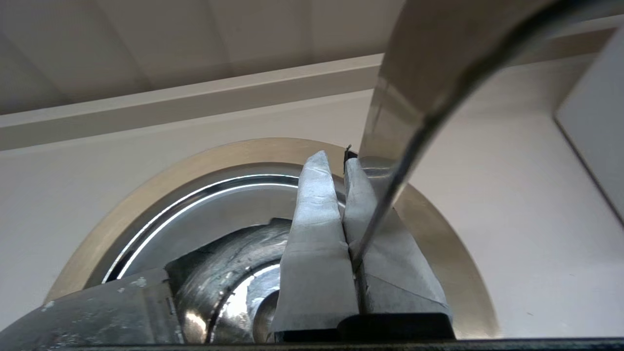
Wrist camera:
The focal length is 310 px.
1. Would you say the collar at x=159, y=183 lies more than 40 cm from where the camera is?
nope
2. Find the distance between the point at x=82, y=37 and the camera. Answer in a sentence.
The distance from the camera to the point at x=82, y=37 is 25.5 cm.
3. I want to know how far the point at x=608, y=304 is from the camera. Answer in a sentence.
Along the camera's viewing axis, the point at x=608, y=304 is 20.6 cm out.
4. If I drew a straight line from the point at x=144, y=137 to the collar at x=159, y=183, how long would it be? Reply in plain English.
Straight-line distance, the point at x=144, y=137 to the collar at x=159, y=183: 6.8 cm.
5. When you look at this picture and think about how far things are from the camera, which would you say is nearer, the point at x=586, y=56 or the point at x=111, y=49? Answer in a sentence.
Comparing how far the point at x=586, y=56 and the point at x=111, y=49 are from the camera, the nearer is the point at x=111, y=49.
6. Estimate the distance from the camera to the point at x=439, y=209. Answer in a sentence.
The point at x=439, y=209 lies at roughly 24.6 cm from the camera.
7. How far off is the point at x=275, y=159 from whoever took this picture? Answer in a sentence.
Looking through the camera, the point at x=275, y=159 is about 26.4 cm away.
